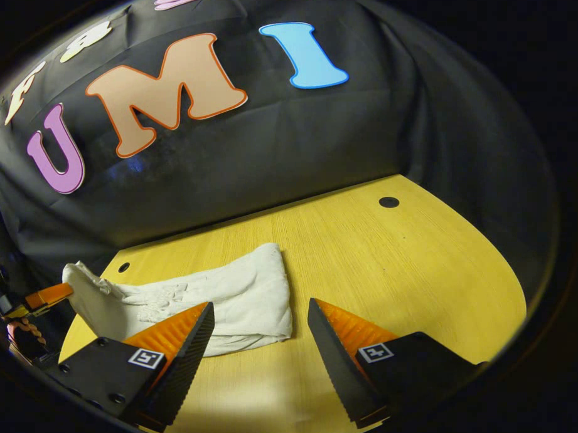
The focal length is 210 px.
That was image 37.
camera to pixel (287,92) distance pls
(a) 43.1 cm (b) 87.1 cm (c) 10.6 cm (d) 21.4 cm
(a)

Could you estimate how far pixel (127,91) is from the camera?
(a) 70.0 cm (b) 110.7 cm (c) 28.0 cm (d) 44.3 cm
(c)

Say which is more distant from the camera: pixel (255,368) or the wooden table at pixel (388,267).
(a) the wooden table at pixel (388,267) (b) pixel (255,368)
(a)

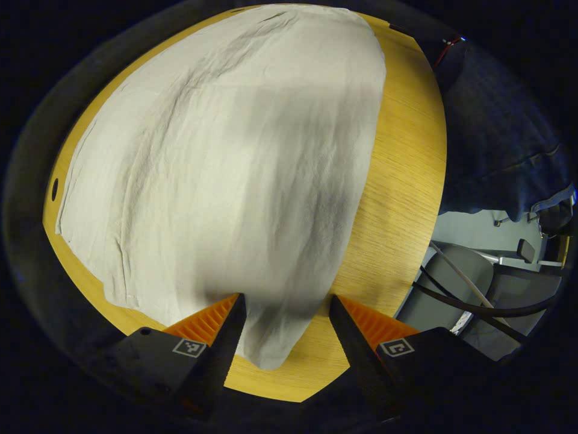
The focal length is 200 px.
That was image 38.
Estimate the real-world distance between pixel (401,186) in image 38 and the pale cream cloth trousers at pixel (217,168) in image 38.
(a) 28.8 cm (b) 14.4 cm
(b)

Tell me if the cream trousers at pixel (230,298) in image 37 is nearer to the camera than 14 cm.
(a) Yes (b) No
(b)

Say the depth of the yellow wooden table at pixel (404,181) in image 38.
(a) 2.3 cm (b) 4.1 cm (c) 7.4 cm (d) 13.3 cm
(d)

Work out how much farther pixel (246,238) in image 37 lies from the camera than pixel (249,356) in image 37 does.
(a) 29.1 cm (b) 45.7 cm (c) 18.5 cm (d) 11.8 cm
(a)

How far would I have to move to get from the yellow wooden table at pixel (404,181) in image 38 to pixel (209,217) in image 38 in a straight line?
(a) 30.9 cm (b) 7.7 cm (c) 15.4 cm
(c)

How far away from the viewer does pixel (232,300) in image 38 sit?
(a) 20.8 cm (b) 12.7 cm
(b)

